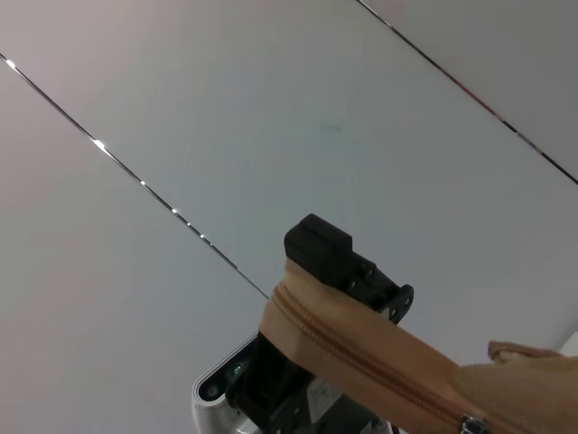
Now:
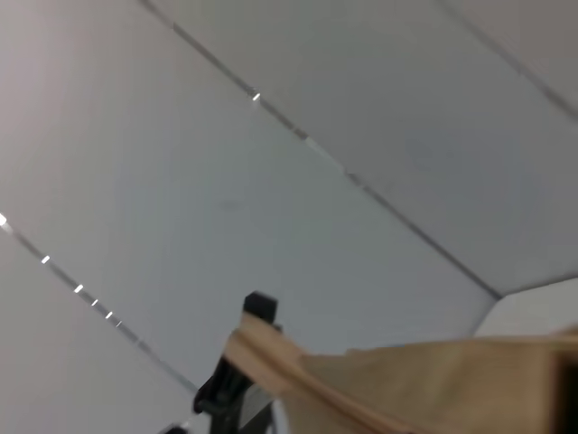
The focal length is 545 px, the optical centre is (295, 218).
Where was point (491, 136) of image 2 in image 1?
out of view
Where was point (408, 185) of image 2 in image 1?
[546, 108]
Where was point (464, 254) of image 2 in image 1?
out of view
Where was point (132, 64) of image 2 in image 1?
out of view
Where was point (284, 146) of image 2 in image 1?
[396, 61]
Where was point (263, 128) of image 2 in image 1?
[372, 41]
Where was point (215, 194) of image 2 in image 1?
[317, 119]
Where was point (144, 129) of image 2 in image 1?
[241, 45]
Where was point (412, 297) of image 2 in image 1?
[540, 239]
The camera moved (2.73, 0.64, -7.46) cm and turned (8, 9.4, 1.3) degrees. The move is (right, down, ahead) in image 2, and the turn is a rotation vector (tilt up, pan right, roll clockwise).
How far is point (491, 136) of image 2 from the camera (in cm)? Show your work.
Match in image 1: out of view, so can't triangulate
Depth by eye ≈ 73.3 cm
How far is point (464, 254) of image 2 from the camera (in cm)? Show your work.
Match in image 1: out of view, so can't triangulate
Depth by eye ≈ 88.2 cm
